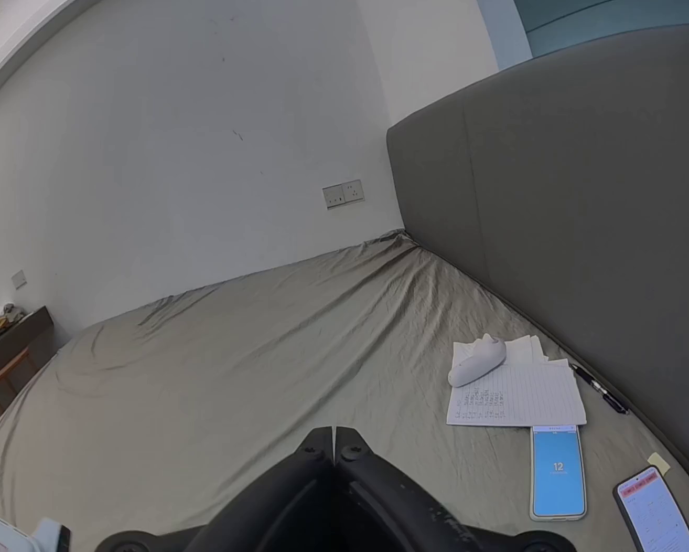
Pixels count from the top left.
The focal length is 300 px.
The z-distance from the camera to the spot at pixel (501, 151) is 48 cm.
In this image, the depth of the spot at pixel (144, 94) is roughly 106 cm.
The spot at pixel (470, 501) has a depth from the camera of 27 cm.
The spot at pixel (265, 339) lies at roughly 76 cm from the camera.
Relative to the camera, the spot at pixel (193, 236) sits at a depth of 132 cm.
The spot at pixel (307, 139) sits 125 cm from the camera.
